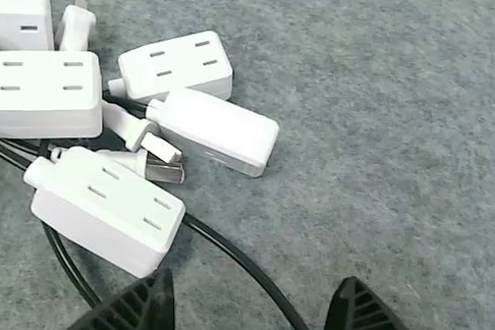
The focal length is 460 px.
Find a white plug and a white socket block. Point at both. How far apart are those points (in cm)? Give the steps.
White plug: at (190, 61), depth ≈ 20.1 cm
White socket block: at (13, 18), depth ≈ 18.7 cm
Difference across the image ≈ 7.3 cm
Depth difference = 20.1 - 18.7 = 1.4 cm
Straight-line distance = sqrt(difference across the image^2 + depth difference^2) = sqrt(7.3^2 + 1.4^2) = 7.4 cm
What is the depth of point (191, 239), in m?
0.183
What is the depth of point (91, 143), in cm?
19.6
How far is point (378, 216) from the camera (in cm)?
20.1
